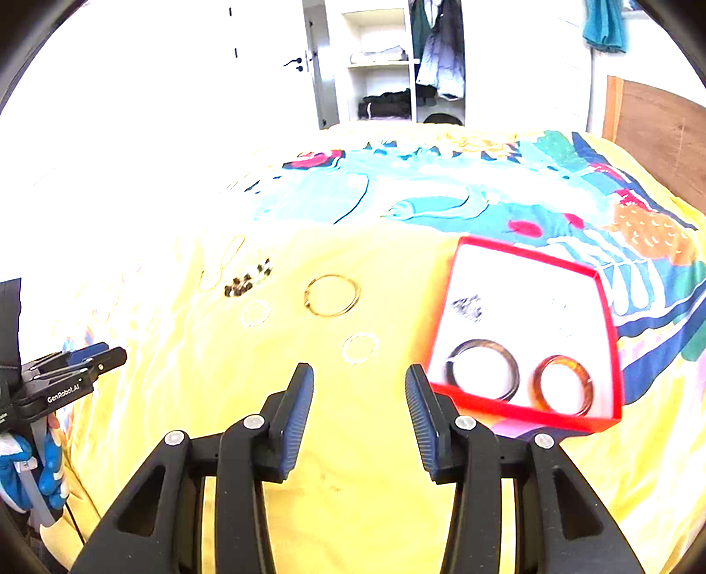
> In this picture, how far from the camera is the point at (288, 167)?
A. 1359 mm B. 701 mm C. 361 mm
B
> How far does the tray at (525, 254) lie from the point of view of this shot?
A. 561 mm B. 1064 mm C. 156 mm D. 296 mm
D
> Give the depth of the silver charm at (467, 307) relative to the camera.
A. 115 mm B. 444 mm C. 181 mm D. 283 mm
D
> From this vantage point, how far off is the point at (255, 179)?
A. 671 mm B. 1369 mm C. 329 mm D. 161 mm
A
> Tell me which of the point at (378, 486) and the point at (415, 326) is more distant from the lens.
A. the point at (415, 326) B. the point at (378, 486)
A
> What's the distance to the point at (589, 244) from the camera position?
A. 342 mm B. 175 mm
A
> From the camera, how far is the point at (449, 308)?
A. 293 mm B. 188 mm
A
